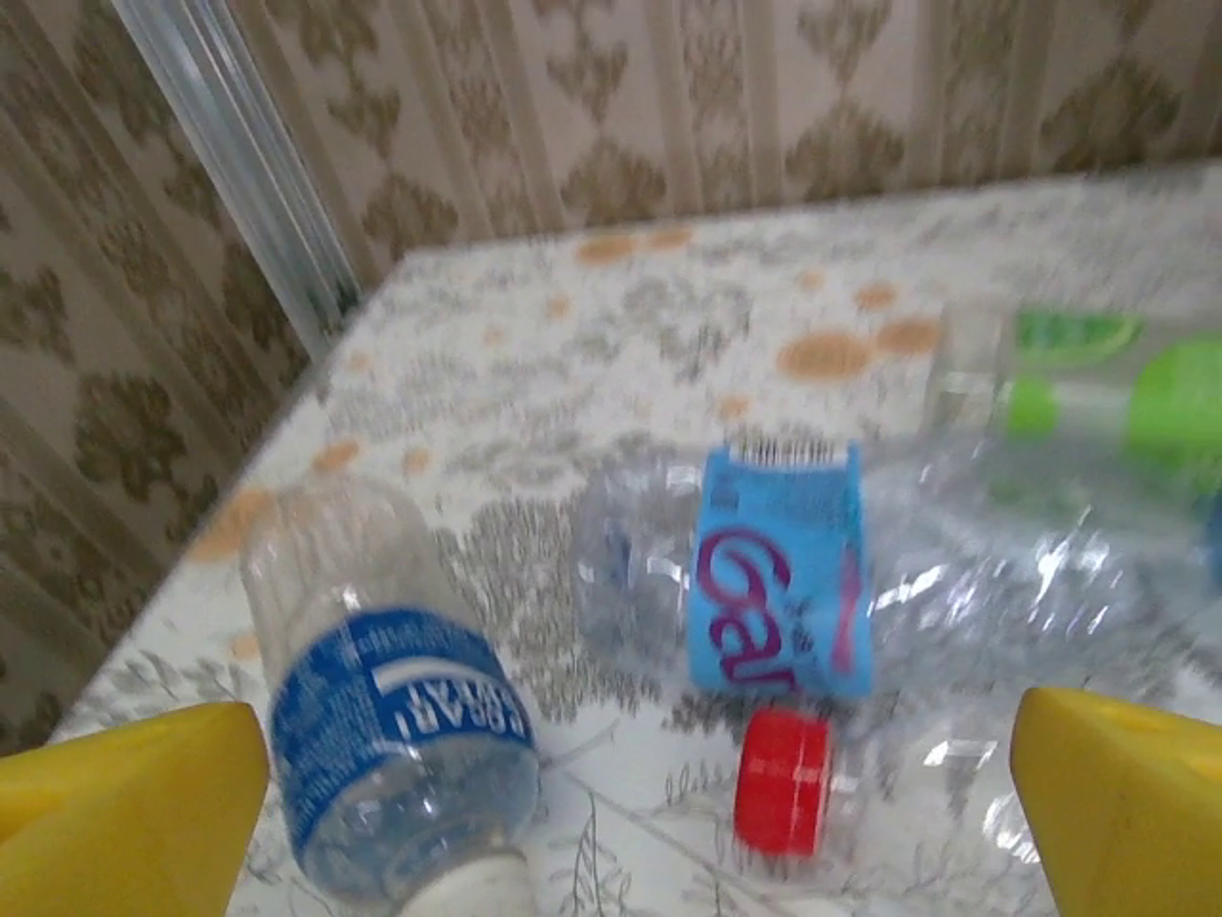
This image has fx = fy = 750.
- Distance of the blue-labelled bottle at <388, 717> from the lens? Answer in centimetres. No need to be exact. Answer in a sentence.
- From the lens, the blue-labelled bottle at <388, 717> is about 17 cm away.
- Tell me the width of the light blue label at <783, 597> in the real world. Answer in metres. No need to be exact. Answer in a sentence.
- The light blue label at <783, 597> is approximately 0.05 m in width.
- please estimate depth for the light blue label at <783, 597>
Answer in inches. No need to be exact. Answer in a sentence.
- The depth of the light blue label at <783, 597> is 8 in.
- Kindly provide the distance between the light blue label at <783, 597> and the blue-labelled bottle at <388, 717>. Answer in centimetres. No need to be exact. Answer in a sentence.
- The 3D distance between the light blue label at <783, 597> and the blue-labelled bottle at <388, 717> comes to 10 cm.
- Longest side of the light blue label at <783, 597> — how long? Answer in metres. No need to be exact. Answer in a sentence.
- Measured along its longest side, the light blue label at <783, 597> is about 0.07 m.
